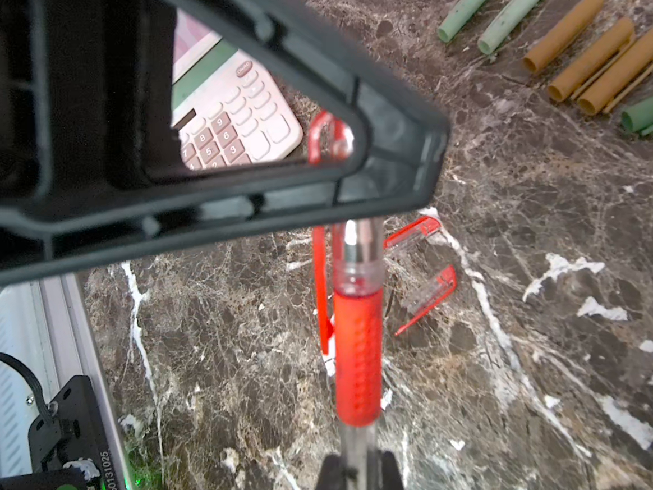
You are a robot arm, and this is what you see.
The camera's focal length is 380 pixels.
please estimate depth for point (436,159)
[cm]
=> Roughly 6.1cm from the viewpoint.
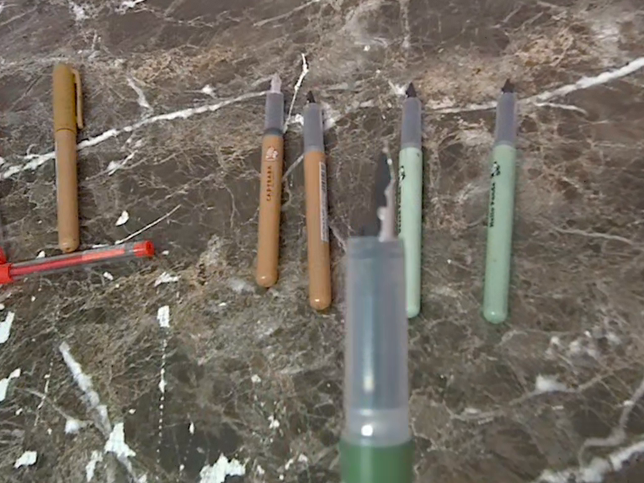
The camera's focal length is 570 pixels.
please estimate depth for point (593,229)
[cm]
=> Roughly 24.9cm from the viewpoint.
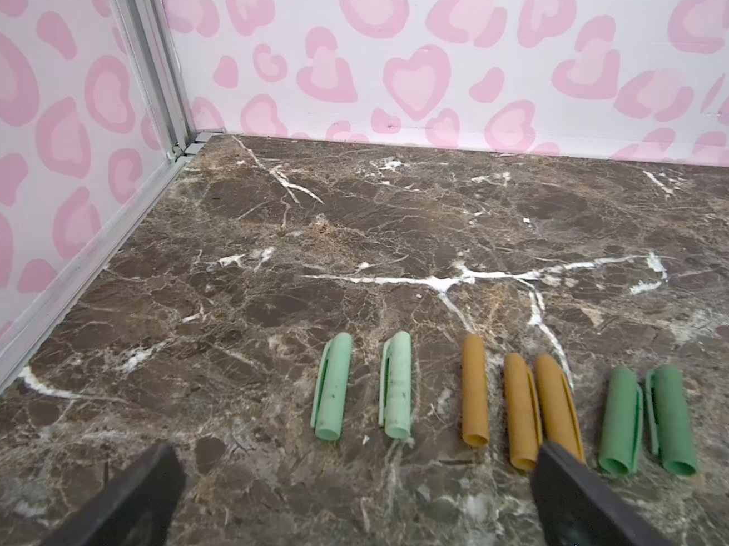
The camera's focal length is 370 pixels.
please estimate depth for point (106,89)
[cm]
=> Roughly 35.8cm from the viewpoint.
